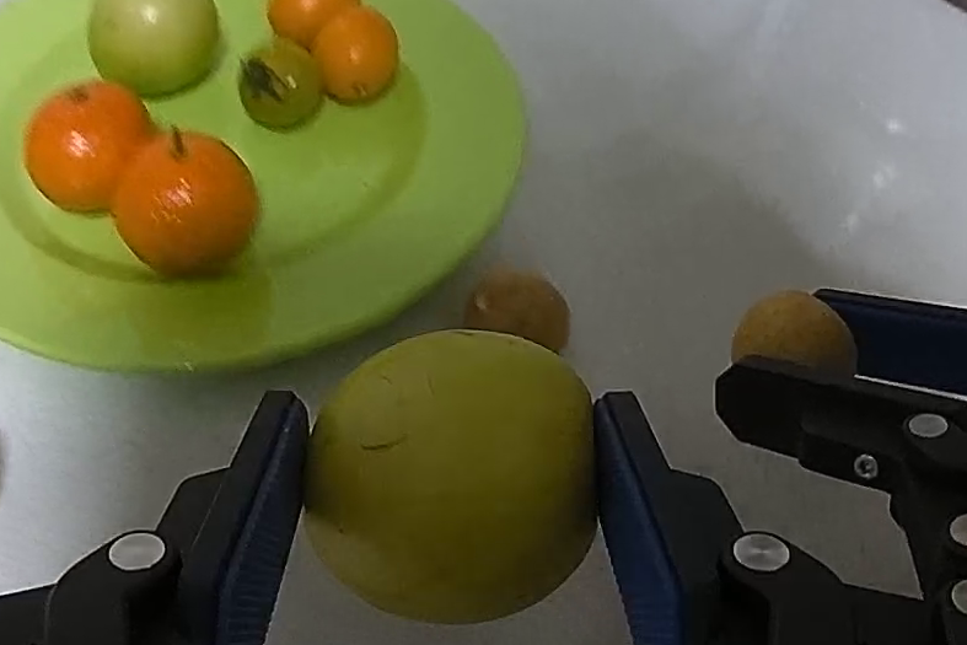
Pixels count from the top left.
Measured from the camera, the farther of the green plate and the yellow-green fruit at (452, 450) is the green plate.
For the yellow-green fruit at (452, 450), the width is 4 centimetres.
